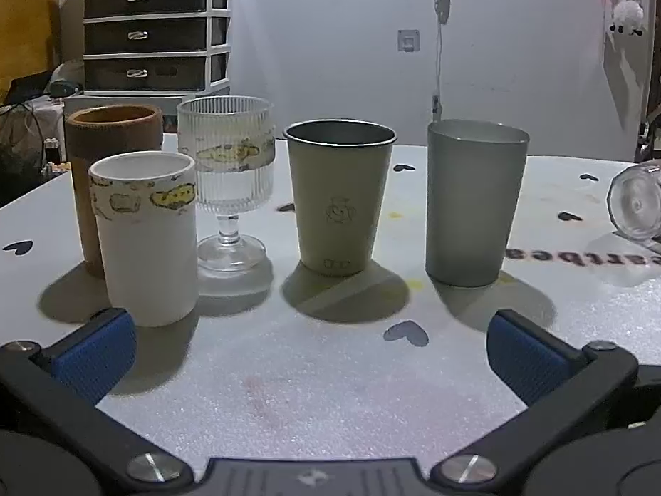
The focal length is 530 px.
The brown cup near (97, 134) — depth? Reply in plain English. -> Its depth is about 34 centimeters.
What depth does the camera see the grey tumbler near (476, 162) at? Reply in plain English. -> Looks like 35 centimeters.
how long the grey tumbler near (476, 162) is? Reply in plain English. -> Around 12 centimeters long.
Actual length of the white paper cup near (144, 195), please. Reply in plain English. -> Probably 11 centimeters.
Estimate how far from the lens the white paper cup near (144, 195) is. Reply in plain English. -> Approximately 28 centimeters.
